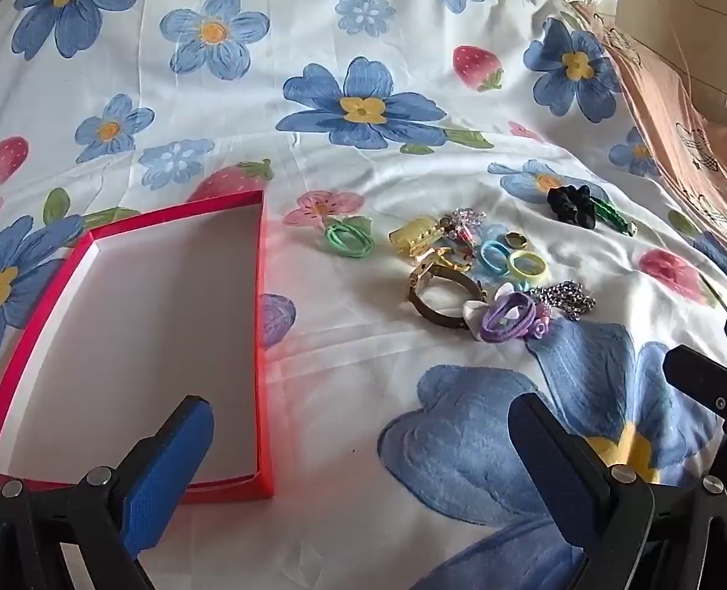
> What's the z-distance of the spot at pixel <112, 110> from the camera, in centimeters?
44.2 cm
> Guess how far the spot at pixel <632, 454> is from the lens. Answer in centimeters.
16.2 cm
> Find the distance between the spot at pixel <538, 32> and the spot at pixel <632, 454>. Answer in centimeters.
85.2 cm
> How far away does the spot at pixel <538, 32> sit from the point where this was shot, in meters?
0.603 m
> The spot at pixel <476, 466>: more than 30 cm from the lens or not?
no
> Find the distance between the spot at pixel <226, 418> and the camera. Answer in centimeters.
19.0 cm
